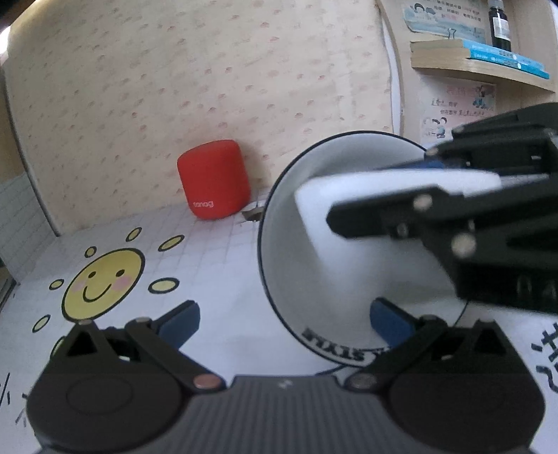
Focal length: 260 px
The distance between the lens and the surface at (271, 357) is 141 mm.
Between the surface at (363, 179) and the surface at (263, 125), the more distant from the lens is the surface at (263, 125).
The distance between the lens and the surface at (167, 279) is 221 mm.
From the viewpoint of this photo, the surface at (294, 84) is 275 mm away.
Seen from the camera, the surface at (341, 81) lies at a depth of 271 mm.
